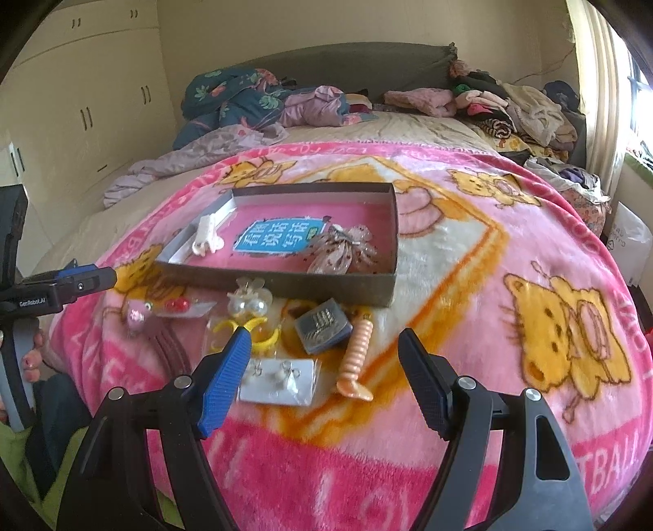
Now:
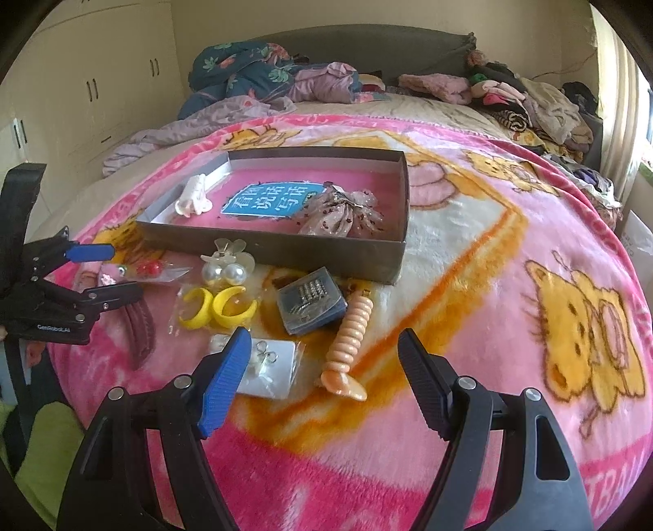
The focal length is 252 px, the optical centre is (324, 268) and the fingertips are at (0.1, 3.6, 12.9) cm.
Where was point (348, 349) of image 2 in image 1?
[355, 362]
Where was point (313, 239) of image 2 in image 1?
[320, 276]
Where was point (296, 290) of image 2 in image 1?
[311, 318]
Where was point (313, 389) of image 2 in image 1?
[330, 396]
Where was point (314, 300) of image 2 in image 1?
[326, 325]
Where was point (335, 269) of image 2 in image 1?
[340, 299]
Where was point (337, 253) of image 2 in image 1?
[341, 286]
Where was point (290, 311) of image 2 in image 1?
[307, 335]
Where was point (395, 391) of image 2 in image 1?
[395, 391]
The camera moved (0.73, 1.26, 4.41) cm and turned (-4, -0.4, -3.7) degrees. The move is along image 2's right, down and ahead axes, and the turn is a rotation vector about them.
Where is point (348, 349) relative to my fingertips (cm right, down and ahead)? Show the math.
Same point in image 1: (355, 362)
Lens distortion: small
Corrected for the turn = (355, 362) rotated by (4, 0.4, 3.7) degrees = (351, 344)
Parallax in y = 344 - 349 = -5 px, too small to triangulate
Depth by eye ≈ 15.1 cm
Right of the camera ≈ 1.5 cm
Down from the camera ≈ 5.1 cm
Offset = (right, down, depth) - fingertips = (1.5, 5.1, 15.1) - (0.1, 3.6, 12.9) = (1.4, 1.5, 2.2) cm
Would closing now pinch that exact spot? no
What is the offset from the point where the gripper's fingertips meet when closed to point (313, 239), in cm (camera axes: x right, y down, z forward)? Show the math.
Same point in image 1: (320, 276)
Lens distortion: small
Corrected for the turn = (320, 276) rotated by (4, 0.4, 3.7) degrees = (322, 258)
Parallax in y = 258 - 239 = 19 px
Pixels from centre = 258 - 268 = -10 px
Depth = (focal length · move down - pixels from centre · move ahead) / parallax = (252 · 1.26 - (-10) · 4.41) / 19 = (317.52 - (-44.1)) / 19 = 361.62 / 19 = 19.0 cm
Right of the camera = (x - centre x) · depth / focal length = (313 - 324) · 19.0 / 252 = -0.8 cm
Down from the camera = (y - centre y) · depth / focal length = (239 - 268) · 19.0 / 252 = -2.2 cm
Offset = (right, down, depth) - fingertips = (-0.8, -2.2, 19.0) - (0.1, 3.6, 12.9) = (-0.9, -5.8, 6.1) cm
Would closing now pinch that exact spot? no
